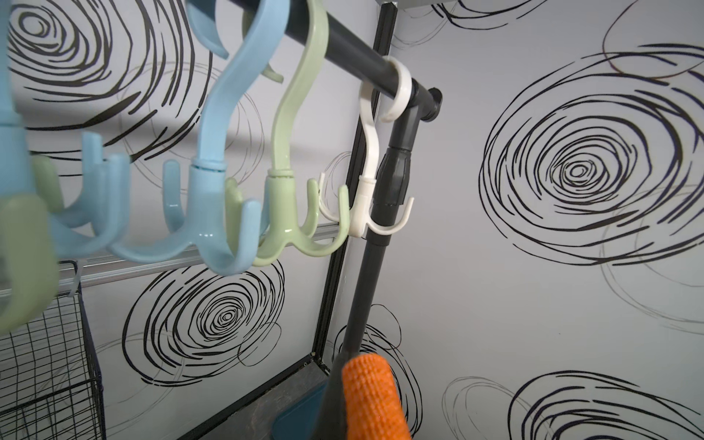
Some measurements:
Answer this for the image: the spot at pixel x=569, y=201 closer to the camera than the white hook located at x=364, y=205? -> no
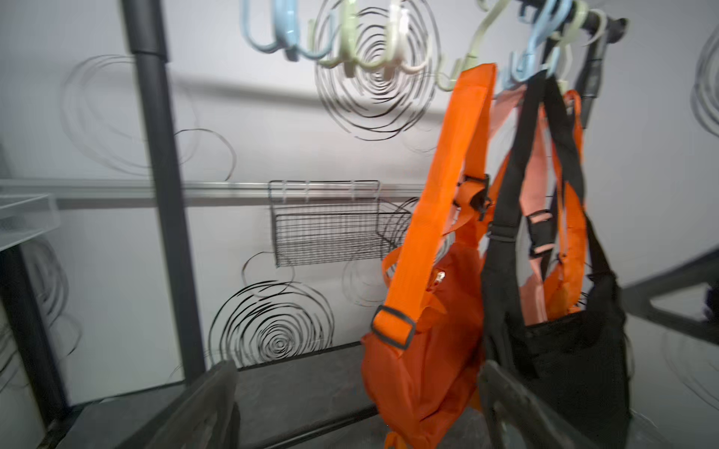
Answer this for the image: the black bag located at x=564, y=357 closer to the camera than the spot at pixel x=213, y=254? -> yes
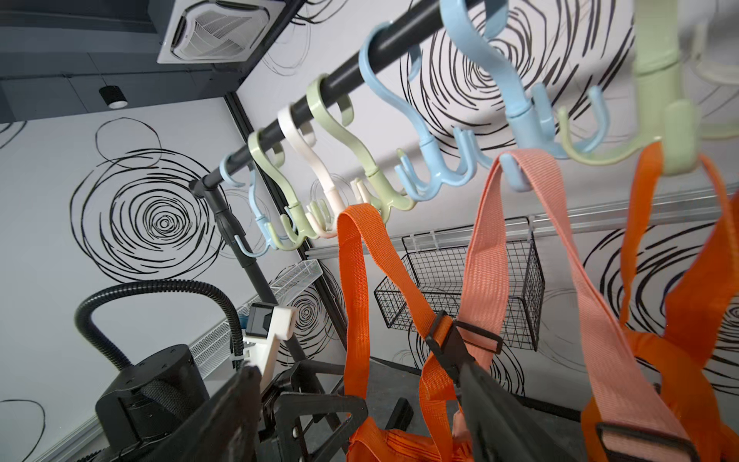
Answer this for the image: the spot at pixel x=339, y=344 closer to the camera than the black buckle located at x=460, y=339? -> no
